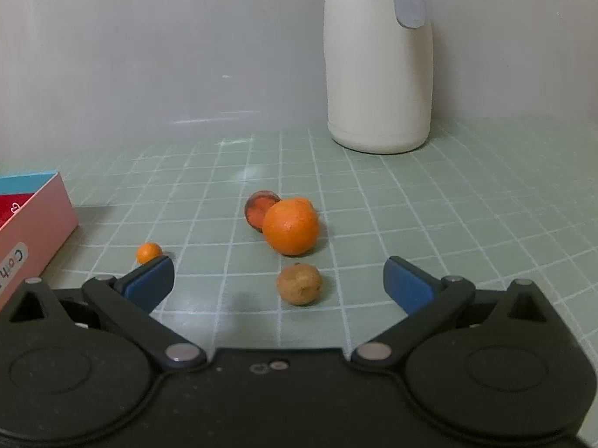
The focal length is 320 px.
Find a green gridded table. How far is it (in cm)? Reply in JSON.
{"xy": [462, 213], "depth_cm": 24.0}
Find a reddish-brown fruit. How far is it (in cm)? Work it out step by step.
Pixel: (259, 208)
Edges: (249, 224), (269, 190)
Size in the image = √((269 − 249)² + (224 − 190)²) = 39 px
Actual size ≈ 3.0 cm
Distance from the camera = focal length × actual size ÷ size in the image = 320 × 3.0 ÷ 39 = 24.6 cm
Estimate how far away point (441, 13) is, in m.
0.38
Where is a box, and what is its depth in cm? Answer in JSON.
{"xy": [4, 257], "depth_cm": 16.9}
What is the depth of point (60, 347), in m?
0.05
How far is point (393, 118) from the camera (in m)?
0.33
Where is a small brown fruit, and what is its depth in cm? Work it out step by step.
Pixel: (300, 283)
Edges: (276, 284), (323, 284)
Size in the image = 323 − 276 = 47 px
Actual size ≈ 2.7 cm
Distance from the camera = focal length × actual size ÷ size in the image = 320 × 2.7 ÷ 47 = 18.4 cm
